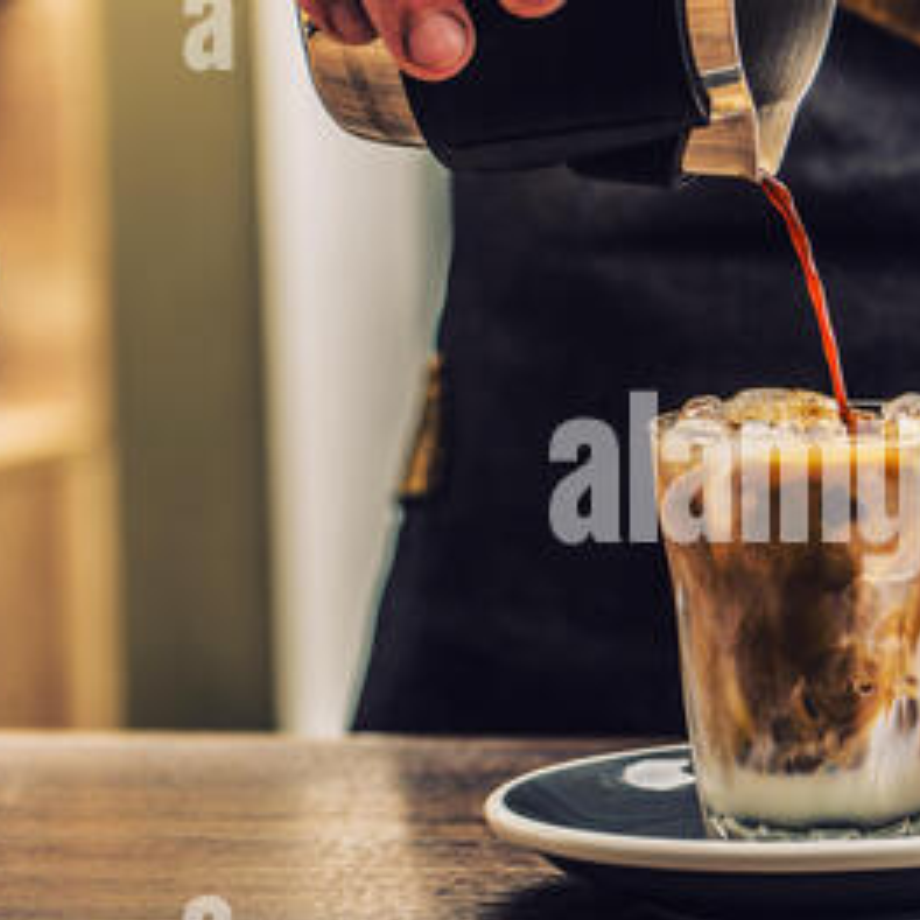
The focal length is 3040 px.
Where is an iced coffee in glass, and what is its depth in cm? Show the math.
Position in the image: (830, 606)
Endpoints: (830, 400), (830, 834)
Apparent size = 834 - 400 = 434 px
Actual size ≈ 9.9 cm
Depth = focal length · actual size / apparent size = 3040 · 9.9 / 434 = 69.3 cm
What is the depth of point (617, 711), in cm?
96.4
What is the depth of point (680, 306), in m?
0.963
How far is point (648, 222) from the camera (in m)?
0.968
